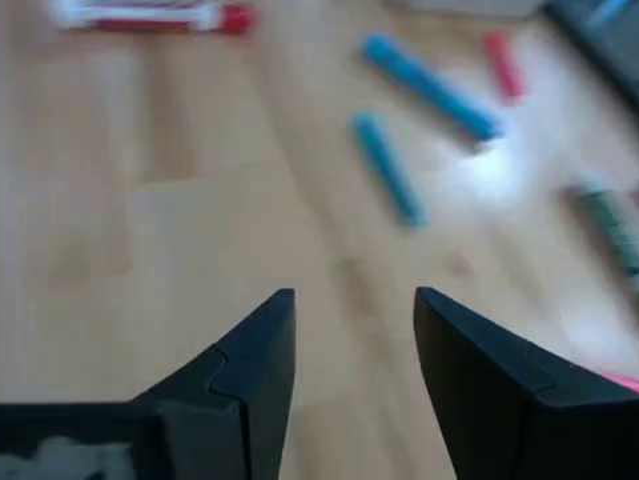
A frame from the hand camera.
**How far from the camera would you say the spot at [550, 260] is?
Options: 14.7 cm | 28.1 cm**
28.1 cm

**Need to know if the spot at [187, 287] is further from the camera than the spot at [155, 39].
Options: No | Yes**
No

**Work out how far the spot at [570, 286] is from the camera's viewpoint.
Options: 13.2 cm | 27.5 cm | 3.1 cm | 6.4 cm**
27.5 cm

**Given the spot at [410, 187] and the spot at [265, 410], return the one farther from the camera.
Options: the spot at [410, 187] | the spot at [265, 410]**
the spot at [410, 187]

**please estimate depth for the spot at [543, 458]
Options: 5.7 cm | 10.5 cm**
5.7 cm

